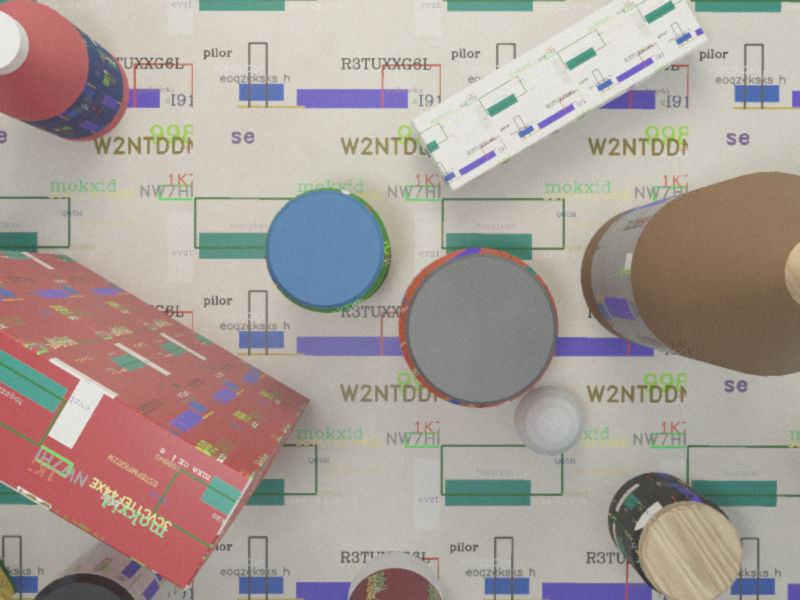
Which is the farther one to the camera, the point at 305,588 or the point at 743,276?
the point at 305,588

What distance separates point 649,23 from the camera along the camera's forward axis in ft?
2.217

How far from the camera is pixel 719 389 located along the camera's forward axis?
71.7 centimetres

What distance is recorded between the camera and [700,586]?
0.620 meters

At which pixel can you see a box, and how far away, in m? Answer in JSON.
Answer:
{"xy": [554, 86], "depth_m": 0.676}

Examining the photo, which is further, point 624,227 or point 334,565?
point 334,565

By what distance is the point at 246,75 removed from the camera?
0.713 m

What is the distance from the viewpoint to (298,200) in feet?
1.897

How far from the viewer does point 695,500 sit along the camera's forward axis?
63.7 centimetres

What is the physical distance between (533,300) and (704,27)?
24.0 centimetres

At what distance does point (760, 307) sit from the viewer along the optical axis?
17.39 inches

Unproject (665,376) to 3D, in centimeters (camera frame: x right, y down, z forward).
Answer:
(16.9, 4.9, 71.7)

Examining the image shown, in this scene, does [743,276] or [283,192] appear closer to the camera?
[743,276]

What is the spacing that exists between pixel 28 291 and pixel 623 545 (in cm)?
36.6

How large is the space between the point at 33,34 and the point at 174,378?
19.7 cm

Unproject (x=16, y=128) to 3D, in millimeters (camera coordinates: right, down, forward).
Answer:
(-243, -109, 714)

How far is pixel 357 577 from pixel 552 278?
8.81 inches

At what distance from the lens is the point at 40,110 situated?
60.3 centimetres
